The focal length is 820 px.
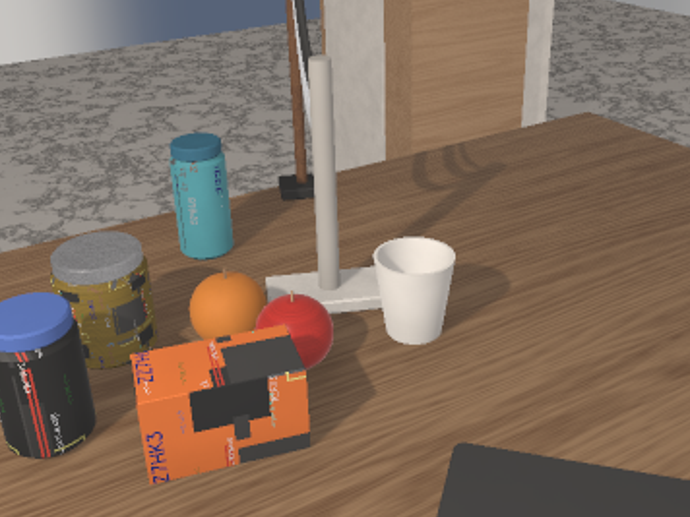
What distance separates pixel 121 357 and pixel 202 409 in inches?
6.76

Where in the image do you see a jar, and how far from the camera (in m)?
(37, 374), 0.609 m

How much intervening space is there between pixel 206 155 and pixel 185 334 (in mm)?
197

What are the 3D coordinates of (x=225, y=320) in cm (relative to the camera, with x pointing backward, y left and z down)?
(-74.0, 10.7, 5.5)

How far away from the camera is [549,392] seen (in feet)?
2.315

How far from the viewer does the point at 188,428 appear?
2.000 ft

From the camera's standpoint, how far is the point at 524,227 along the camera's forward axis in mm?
981

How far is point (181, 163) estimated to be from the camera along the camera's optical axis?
2.875ft

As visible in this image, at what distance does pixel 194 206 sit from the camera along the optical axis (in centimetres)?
89.3

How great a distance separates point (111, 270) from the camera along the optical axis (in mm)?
709

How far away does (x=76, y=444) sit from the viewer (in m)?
0.653

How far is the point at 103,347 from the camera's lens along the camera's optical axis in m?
0.735

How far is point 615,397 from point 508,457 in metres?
0.133

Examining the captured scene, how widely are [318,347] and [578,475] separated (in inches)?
9.23

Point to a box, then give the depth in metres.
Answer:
[219, 401], 0.607 metres

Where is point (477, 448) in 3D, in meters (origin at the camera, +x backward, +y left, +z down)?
(-0.630, -0.100, 0.142)
